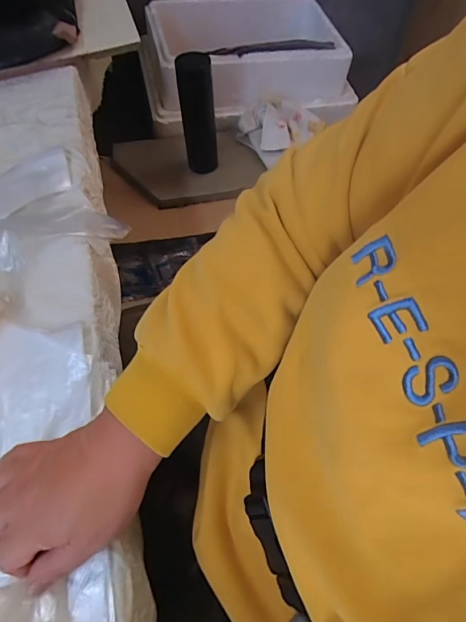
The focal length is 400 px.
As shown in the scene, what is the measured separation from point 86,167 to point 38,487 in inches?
15.05

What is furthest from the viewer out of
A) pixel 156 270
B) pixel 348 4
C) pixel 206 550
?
pixel 348 4

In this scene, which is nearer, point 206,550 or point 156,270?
point 206,550

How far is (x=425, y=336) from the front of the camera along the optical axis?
0.182 metres

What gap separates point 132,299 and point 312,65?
2.041 feet

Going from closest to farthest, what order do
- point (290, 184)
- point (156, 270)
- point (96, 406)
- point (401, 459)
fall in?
point (401, 459)
point (290, 184)
point (96, 406)
point (156, 270)

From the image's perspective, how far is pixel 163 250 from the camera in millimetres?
782

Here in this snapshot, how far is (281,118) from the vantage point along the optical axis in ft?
2.708

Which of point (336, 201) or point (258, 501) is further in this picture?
point (258, 501)

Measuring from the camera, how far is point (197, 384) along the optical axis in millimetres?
282

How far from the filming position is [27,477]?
0.955ft

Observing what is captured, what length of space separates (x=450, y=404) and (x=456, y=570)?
66 millimetres

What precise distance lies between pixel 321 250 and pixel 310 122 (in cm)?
67.6

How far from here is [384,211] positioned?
0.233m

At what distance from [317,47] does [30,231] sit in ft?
2.326

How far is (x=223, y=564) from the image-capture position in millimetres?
329

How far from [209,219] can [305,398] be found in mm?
576

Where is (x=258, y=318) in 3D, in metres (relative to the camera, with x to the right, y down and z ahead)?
(0.019, 0.005, 0.298)

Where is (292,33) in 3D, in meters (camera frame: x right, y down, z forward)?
(0.154, -0.720, 1.029)

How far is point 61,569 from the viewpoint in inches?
11.31

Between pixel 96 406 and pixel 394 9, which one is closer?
pixel 96 406

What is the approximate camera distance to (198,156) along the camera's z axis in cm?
79.4

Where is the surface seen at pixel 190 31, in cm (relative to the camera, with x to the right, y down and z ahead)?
(-10.5, -70.1, 100.0)
